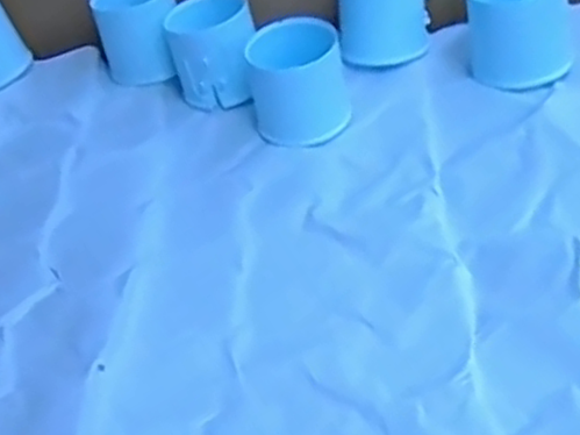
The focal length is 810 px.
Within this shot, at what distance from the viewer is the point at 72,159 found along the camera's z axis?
45.9cm

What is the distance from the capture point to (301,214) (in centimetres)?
42.7

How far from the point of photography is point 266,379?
34.9 cm

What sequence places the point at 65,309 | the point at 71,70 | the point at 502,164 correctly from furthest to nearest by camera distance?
the point at 71,70, the point at 502,164, the point at 65,309

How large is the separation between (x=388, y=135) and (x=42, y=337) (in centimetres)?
21.5

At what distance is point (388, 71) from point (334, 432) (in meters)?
0.248

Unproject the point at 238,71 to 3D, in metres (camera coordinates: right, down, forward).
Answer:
(-0.030, -0.086, 0.475)

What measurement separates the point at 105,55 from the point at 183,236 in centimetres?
16.5

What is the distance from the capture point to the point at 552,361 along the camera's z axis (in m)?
0.331

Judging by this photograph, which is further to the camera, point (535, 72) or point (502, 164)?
point (535, 72)

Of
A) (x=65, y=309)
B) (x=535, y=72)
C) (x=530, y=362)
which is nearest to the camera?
(x=530, y=362)

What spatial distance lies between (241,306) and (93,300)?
70mm

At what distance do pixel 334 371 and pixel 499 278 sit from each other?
88mm

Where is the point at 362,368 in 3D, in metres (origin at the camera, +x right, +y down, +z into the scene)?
(0.030, 0.064, 0.348)

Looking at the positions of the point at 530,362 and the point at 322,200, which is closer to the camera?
the point at 530,362

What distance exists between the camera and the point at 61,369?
0.347 m

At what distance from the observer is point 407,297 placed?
376mm

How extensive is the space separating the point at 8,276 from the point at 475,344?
0.228 metres

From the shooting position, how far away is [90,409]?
329 millimetres

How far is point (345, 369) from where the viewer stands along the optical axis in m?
0.349

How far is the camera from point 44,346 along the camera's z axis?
362mm

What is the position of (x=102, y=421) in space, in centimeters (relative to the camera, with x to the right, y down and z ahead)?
(-7.6, 8.3, 32.6)

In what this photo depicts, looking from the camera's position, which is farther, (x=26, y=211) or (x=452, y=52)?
(x=452, y=52)
